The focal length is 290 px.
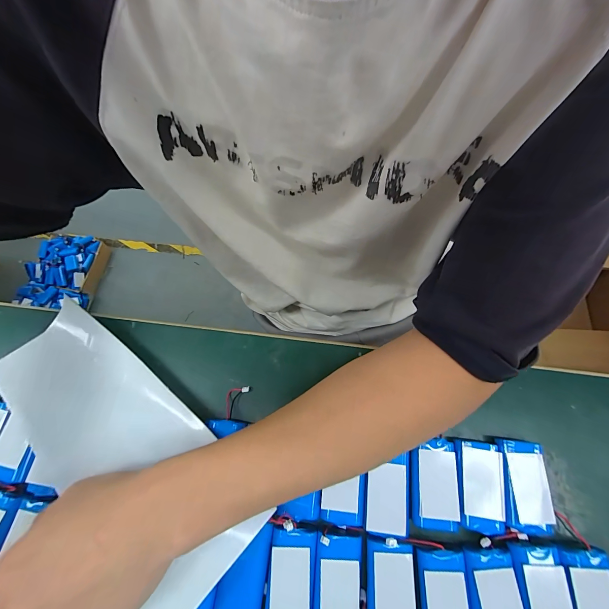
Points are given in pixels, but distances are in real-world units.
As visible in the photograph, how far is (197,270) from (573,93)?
109.9 centimetres

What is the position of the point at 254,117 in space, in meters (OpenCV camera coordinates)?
(-0.032, -0.118, 0.186)

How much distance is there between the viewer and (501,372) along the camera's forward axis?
19.0 cm

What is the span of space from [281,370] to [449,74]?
0.853ft

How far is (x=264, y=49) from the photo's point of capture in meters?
0.151

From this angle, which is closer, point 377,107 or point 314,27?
point 314,27

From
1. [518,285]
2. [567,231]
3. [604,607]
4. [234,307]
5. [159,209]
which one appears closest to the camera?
[567,231]

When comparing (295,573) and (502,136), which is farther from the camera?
(295,573)

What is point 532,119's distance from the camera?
155 millimetres

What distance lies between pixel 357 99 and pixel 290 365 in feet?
0.760

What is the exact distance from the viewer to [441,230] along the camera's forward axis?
0.242m

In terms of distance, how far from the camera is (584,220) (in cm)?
16.2

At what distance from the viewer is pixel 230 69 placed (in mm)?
167

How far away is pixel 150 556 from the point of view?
167 millimetres

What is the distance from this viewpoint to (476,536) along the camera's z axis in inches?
9.41

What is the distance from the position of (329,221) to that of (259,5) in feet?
0.506

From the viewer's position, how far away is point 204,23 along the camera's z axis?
155 mm

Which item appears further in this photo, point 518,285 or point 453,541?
point 453,541

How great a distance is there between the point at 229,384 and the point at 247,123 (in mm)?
229

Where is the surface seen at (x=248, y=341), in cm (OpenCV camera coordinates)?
(-6.0, 4.0, 31.3)

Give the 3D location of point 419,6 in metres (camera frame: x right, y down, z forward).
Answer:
(0.055, -0.143, 0.141)

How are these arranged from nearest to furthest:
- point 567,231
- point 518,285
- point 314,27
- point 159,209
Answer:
point 314,27 → point 567,231 → point 518,285 → point 159,209

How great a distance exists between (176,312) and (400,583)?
39.88 inches
